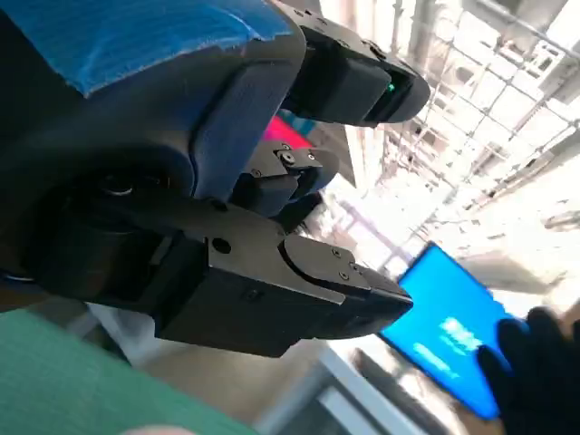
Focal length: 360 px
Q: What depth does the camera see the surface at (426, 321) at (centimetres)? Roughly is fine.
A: 111 centimetres
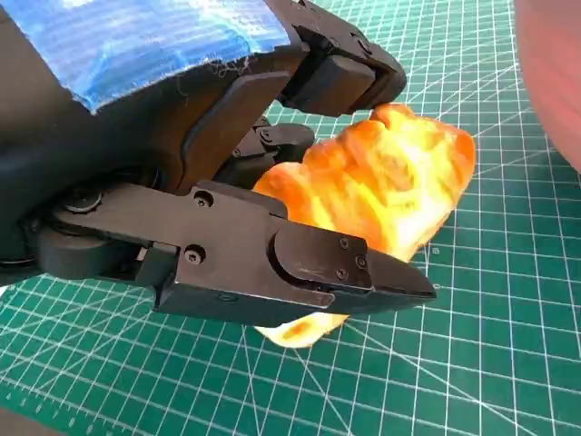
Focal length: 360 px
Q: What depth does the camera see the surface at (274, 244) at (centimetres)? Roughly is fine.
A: 8 centimetres
